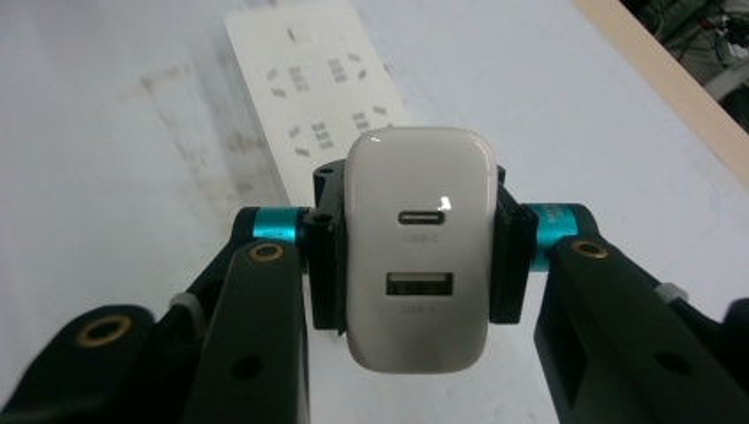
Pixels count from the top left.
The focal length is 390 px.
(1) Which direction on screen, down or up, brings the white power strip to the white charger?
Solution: down
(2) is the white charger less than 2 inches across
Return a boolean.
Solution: true
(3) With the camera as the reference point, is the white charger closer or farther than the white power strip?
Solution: closer
